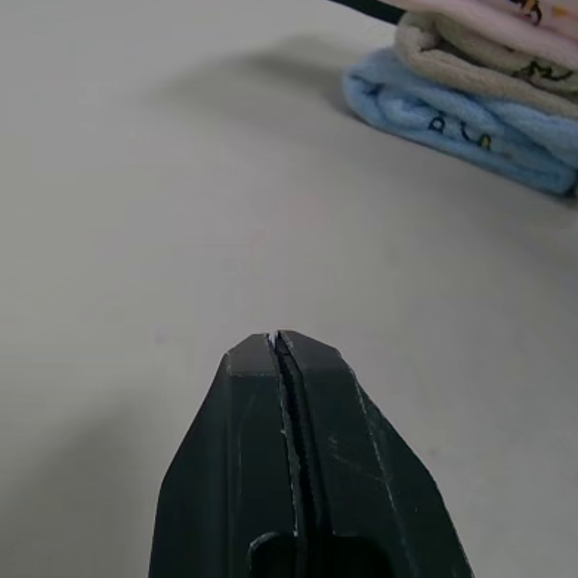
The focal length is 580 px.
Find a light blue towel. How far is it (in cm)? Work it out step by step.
Location: (561, 155)
Opposite edges: (477, 165), (503, 99)
Span in the image = sqrt((503 - 477)^2 + (165 - 99)^2) = 71 px
True span: about 3.9 cm
Depth = focal length * true span / span in the image = 580 * 3.9 / 71 = 31.9 cm
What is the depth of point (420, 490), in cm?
6.4
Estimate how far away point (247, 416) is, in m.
0.070
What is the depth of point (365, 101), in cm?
36.7
